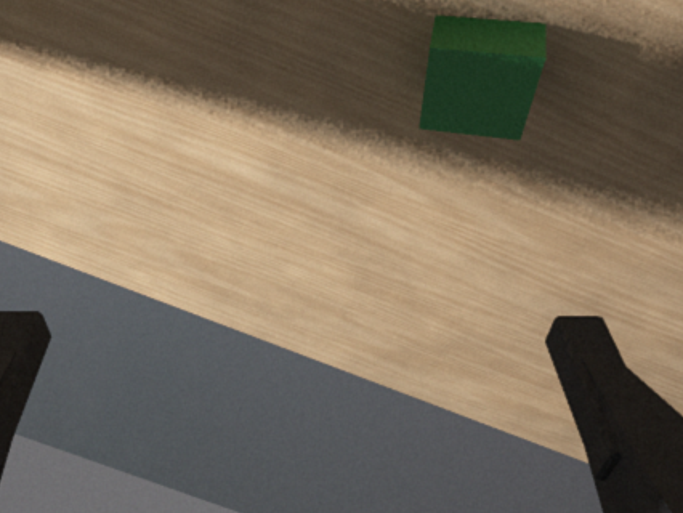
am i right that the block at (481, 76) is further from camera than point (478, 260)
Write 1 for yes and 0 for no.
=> 0
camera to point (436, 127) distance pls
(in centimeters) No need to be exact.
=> 19 centimeters
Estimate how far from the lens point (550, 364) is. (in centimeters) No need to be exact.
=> 32 centimeters
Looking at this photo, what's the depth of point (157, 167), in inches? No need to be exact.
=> 10 inches
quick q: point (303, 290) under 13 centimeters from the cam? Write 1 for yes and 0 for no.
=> 0
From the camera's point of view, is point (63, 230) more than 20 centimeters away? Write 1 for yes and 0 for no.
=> 1
